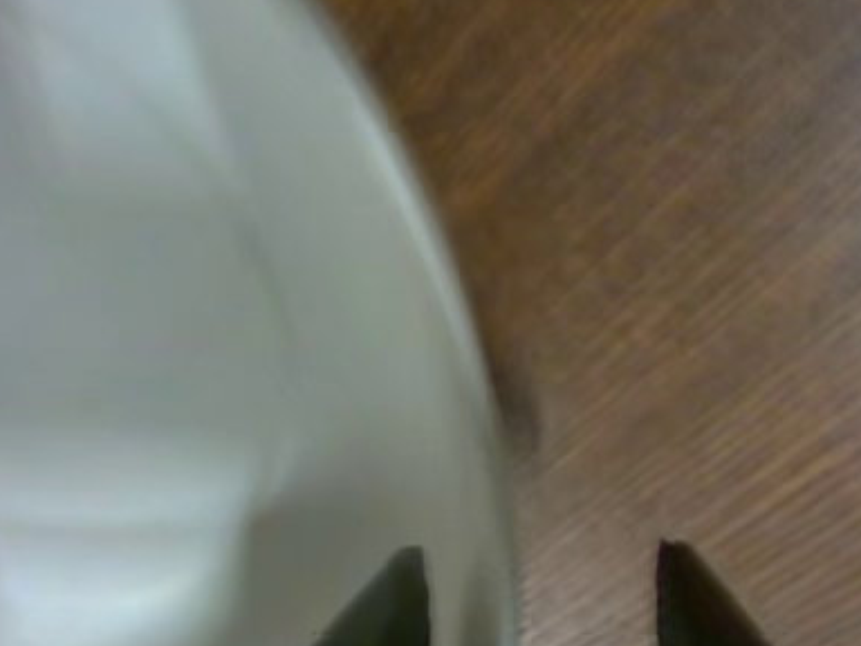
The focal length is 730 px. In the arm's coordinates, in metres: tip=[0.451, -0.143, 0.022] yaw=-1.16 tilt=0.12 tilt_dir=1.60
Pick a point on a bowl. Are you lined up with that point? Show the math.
Bowl: at (151, 366)
Where the gripper would land: (543, 466)
Gap right in the picture ≈ -0.065 m
Gap up in the picture ≈ 0.015 m
Picture right, in the arm's axes = (cos(yaw), sin(yaw)) = (cos(-1.16), sin(-1.16)) = (0.399, -0.917)
Picture up, in the arm's axes = (-sin(yaw), cos(yaw)) = (0.917, 0.399)
Move = gap right × picture right + gap up × picture up = -0.065 × (0.399, -0.917) + 0.015 × (0.917, 0.399) = (-0.012, 0.066) m
New position = tip + move = (0.451, -0.143) + (-0.012, 0.066) = (0.439, -0.077) m
Length of the move = √((-0.012)² + 0.066²) = 0.067 m
Lined up (within 0.02 m)? 0.067 ≥ 0.02, so no
